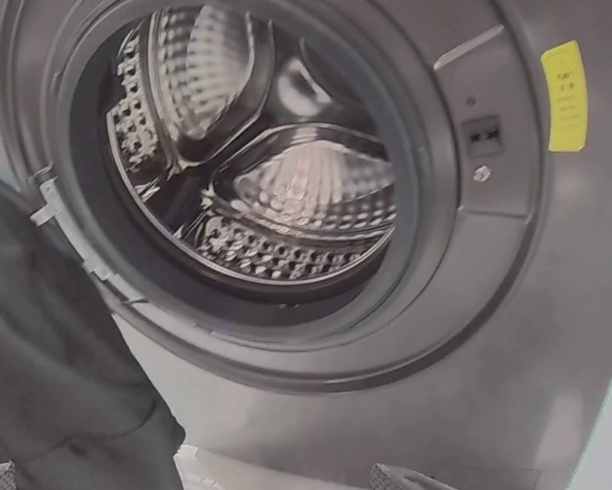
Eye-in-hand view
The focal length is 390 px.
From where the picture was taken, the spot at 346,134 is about 53.8 cm away.
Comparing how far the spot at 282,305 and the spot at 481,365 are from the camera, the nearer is the spot at 481,365.
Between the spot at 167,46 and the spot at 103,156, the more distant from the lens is the spot at 167,46.
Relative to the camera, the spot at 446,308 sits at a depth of 28.7 cm.
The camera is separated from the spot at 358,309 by 31.9 cm.
